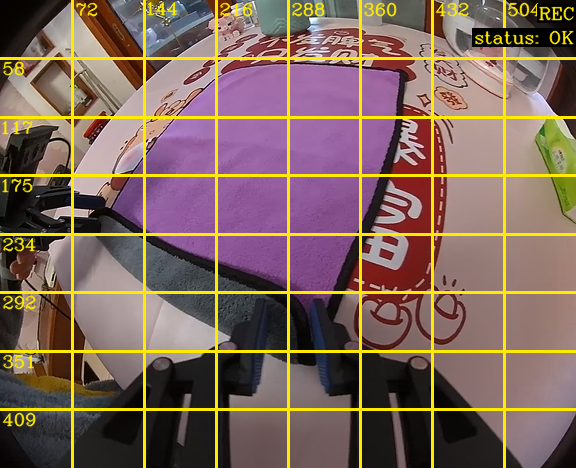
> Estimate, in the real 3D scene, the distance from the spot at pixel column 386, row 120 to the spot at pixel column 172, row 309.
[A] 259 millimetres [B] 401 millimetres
A
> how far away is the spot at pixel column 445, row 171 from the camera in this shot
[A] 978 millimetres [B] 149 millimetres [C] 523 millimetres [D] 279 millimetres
B
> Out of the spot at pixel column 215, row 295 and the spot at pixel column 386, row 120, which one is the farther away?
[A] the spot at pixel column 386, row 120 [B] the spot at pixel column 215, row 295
A
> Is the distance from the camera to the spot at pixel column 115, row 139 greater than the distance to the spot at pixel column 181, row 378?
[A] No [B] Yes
B
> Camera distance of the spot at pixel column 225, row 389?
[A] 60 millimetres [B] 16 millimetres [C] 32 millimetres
A
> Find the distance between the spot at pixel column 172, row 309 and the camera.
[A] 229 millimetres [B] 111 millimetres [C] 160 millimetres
C
